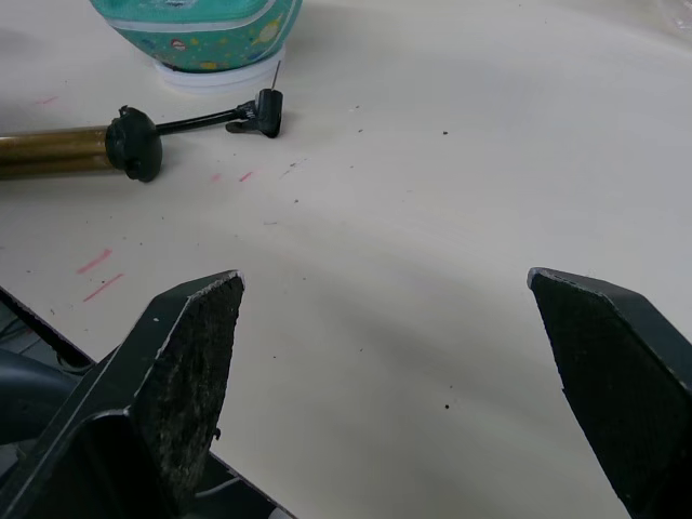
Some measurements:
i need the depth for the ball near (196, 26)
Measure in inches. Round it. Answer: 12 in
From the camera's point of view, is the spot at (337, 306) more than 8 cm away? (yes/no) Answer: yes
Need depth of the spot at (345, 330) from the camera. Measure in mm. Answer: 180 mm
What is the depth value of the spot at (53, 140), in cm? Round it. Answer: 26 cm
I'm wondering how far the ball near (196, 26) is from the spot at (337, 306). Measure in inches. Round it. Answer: 9 in
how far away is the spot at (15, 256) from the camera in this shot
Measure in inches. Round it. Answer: 9 in
